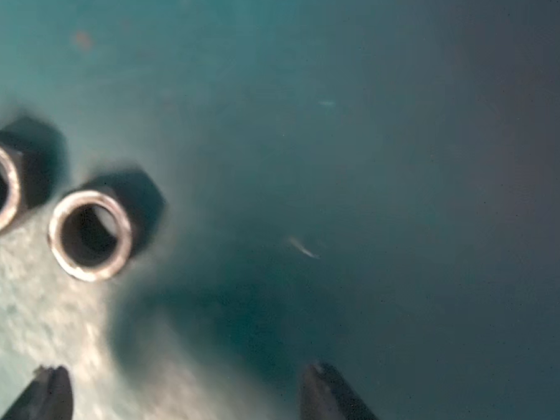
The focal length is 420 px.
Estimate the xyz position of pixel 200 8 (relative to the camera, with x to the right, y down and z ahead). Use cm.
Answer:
(-2.0, -4.8, 10.2)

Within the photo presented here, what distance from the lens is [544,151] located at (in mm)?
119

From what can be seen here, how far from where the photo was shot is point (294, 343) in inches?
4.53

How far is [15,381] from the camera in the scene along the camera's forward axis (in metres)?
0.104

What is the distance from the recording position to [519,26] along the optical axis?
115mm

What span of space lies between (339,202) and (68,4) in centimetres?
8.5

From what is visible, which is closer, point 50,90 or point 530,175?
point 50,90

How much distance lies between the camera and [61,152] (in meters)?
0.100

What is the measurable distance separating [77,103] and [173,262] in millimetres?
47

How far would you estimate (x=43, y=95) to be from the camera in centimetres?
9.8

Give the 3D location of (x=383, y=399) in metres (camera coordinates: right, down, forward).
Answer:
(0.024, 0.044, 0.120)

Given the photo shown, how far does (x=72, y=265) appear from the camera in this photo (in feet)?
0.313

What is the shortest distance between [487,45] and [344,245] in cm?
5.6

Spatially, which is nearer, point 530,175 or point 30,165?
point 30,165

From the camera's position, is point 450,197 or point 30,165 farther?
point 450,197

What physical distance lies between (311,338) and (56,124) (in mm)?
84

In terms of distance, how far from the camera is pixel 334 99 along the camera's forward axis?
11.0 cm

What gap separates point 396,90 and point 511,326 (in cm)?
6.1

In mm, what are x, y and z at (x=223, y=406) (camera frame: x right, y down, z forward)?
(-16, 48, 114)

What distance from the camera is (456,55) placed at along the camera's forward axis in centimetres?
11.4

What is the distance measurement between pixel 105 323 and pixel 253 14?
0.085 meters
